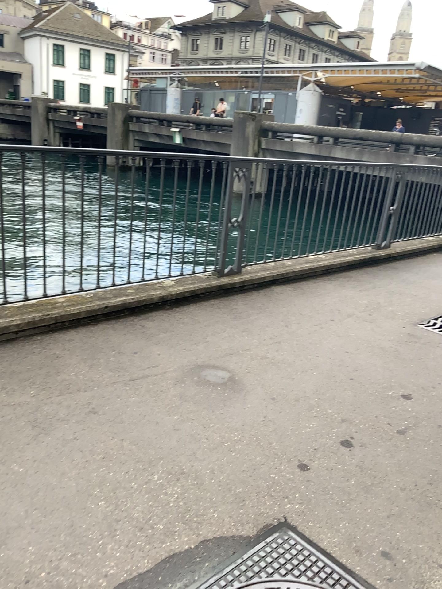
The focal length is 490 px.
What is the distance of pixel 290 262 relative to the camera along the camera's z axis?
15.8 ft

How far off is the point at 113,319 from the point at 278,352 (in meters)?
1.17

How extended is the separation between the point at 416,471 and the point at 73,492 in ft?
4.70

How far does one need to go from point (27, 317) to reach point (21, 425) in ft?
3.43

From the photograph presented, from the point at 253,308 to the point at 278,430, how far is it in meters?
1.64

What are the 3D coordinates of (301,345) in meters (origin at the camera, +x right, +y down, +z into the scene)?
(0.56, 0.39, 3.36)

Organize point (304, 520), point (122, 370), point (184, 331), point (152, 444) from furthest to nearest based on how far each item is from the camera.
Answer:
point (184, 331) → point (122, 370) → point (152, 444) → point (304, 520)

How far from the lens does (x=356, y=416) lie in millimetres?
2543

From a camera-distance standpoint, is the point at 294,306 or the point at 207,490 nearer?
the point at 207,490

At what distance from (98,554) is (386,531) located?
1021 mm

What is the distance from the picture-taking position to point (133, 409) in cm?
240

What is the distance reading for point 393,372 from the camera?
3.08 metres

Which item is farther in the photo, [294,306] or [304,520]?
[294,306]

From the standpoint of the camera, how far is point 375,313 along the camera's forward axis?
4113 mm

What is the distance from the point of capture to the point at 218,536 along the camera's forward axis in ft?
5.60

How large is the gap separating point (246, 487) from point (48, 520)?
2.44ft

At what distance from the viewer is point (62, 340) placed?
3049 millimetres

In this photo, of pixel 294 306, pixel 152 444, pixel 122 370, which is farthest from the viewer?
pixel 294 306

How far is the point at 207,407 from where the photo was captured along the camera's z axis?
8.19 feet

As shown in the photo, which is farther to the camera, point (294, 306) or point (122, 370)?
point (294, 306)

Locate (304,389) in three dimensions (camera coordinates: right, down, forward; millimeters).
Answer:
(474, 571, 2783)

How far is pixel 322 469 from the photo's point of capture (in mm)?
2107

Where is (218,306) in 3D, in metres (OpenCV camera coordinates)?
(-0.01, 0.14, 3.90)
